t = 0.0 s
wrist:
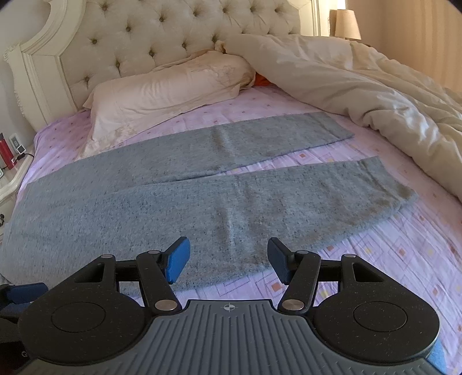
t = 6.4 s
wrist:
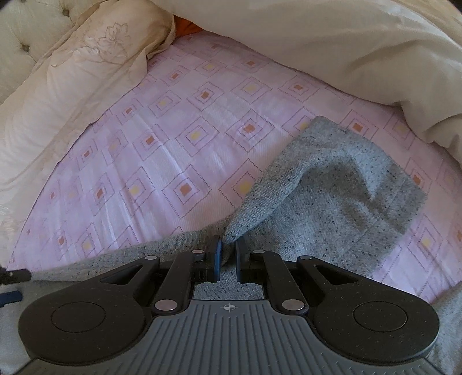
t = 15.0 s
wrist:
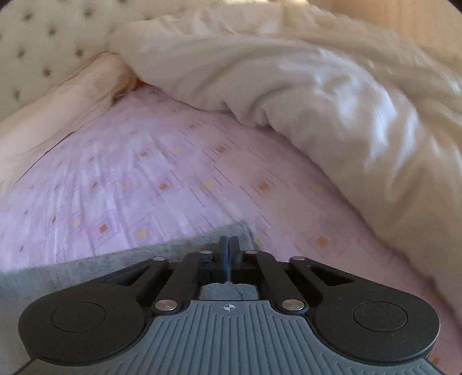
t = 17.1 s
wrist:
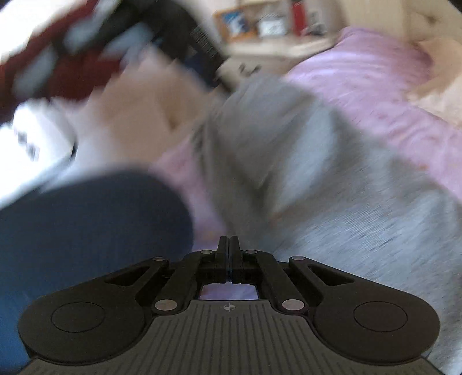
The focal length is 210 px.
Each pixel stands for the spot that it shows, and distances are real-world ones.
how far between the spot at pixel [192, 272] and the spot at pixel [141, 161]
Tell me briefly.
Best guess: 102.6cm.
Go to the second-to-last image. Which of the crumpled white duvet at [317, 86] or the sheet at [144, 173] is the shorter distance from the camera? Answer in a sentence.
The crumpled white duvet is nearer.
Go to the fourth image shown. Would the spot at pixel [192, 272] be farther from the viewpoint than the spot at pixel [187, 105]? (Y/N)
N.
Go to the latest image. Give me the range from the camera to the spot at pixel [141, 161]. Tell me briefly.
99.7cm.
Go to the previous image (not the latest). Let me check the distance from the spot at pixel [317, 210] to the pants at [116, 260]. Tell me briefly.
~18.2cm
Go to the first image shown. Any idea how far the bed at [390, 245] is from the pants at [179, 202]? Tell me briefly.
Best guess: 30.4cm.
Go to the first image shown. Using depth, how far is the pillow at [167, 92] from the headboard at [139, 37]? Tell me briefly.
44.5cm
